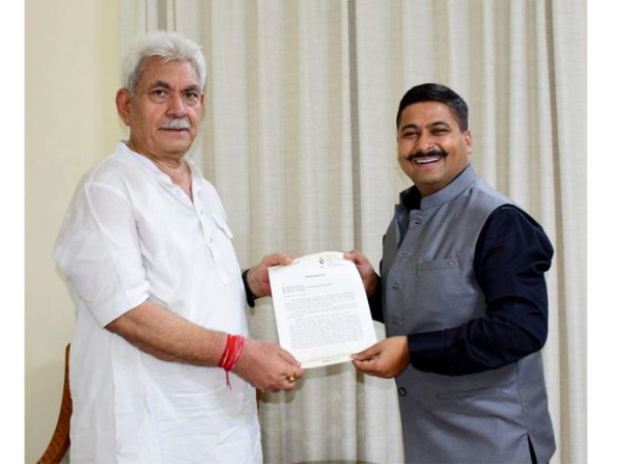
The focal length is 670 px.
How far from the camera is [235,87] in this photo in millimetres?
2893

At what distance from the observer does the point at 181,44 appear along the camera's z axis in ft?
6.30

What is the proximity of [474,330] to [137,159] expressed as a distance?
3.36 ft

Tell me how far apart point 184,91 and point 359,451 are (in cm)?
172

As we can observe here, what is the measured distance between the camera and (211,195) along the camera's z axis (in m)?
2.12

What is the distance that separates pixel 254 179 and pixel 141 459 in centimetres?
145

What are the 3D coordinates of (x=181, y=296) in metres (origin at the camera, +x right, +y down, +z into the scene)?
(-0.34, 0.17, 1.80)

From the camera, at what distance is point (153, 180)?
1.86m

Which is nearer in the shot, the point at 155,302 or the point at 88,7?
the point at 155,302

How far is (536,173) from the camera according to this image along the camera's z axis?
9.09 ft

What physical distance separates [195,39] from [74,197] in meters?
1.32

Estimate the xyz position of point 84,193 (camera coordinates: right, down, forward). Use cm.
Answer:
(-59, -10, 177)

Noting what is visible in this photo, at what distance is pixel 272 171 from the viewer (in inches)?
113

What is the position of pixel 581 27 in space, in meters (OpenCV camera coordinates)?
(1.10, -0.83, 2.71)

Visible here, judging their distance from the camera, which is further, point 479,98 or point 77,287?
point 479,98

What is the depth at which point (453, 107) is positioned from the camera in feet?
5.83

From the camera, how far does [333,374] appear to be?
9.34ft

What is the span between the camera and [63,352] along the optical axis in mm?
2874

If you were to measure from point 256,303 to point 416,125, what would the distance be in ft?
4.42

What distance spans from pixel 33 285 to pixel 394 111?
1.71m

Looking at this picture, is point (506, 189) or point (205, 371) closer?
point (205, 371)
